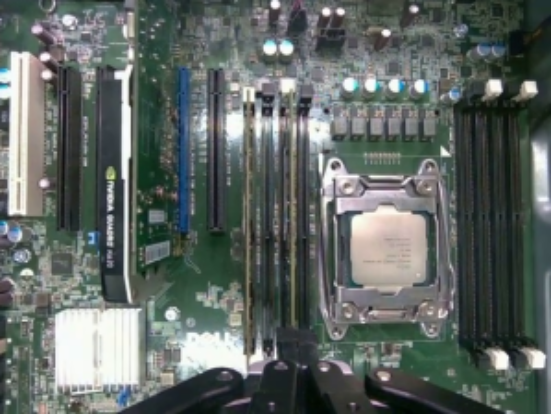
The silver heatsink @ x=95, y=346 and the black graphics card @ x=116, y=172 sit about 10.8 centimeters from each other.
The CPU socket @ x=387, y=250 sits 18.9 centimeters from the camera.
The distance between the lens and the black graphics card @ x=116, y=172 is 12.3 centimeters.
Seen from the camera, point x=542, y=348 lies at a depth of 19.3 centimeters.
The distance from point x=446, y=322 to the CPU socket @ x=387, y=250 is 5.7 centimeters.
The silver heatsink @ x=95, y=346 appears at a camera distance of 17.9 centimeters.
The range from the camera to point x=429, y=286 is 19.1 centimeters.
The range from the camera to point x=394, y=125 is 19.2 centimeters.
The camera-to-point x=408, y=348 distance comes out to 19.6 centimeters.
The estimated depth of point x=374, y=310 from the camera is 19.1 centimeters.
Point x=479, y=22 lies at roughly 20.4 centimeters from the camera.
